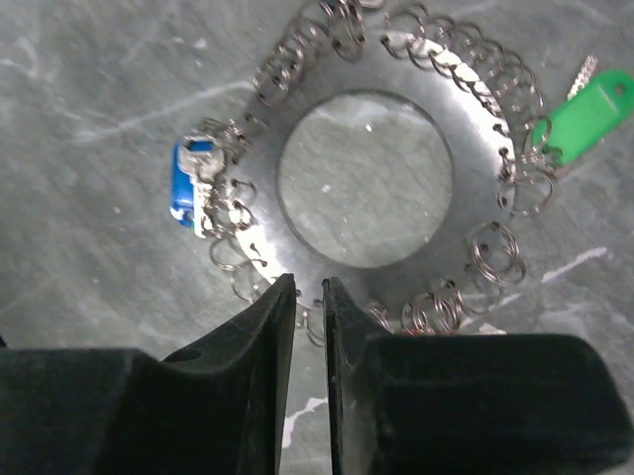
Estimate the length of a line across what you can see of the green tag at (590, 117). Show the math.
Actual size ≈ 2.1 cm
Endpoints: (573, 97), (605, 135)
Size in pixels = √((605 - 573)² + (135 - 97)²) = 50 px
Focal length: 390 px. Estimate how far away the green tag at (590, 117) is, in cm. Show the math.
Depth = focal length × actual size / size in pixels = 390 × 2.1 / 50 = 16.4 cm
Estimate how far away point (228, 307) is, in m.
0.212
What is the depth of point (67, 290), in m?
0.231
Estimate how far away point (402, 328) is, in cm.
19.5
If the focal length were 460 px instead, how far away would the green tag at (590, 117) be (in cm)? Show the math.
Depth = focal length × actual size / size in pixels = 460 × 2.1 / 50 = 19.3 cm
